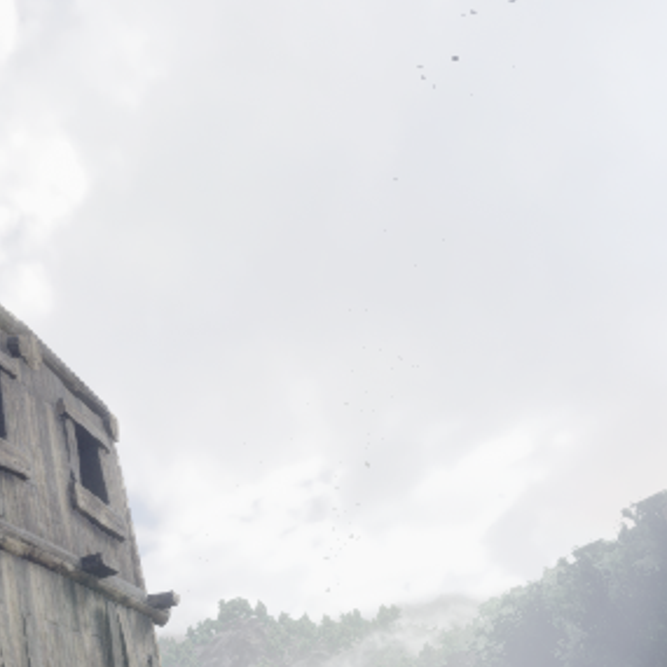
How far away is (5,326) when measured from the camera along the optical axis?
8.02 meters

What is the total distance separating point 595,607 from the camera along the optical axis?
5334 centimetres

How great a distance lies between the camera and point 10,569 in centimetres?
612

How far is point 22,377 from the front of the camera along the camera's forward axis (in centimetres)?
799

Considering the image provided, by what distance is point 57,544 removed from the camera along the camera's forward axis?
7.30 metres

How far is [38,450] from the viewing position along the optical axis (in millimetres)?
7709

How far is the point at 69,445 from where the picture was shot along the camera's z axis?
334 inches

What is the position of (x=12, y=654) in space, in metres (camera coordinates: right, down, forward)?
(-2.56, 2.55, 5.61)

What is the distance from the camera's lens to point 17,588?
6121 millimetres

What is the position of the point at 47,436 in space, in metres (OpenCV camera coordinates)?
(-3.28, 1.18, 8.09)

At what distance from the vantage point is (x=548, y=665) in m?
72.0
